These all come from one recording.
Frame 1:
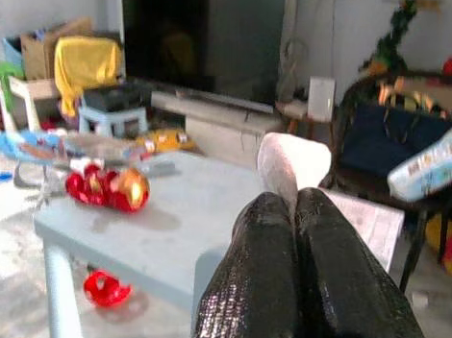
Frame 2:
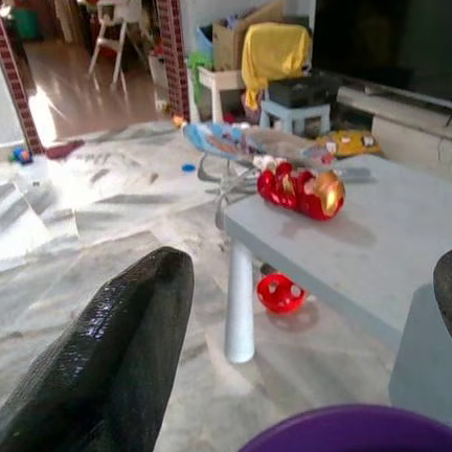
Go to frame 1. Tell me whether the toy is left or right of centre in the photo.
left
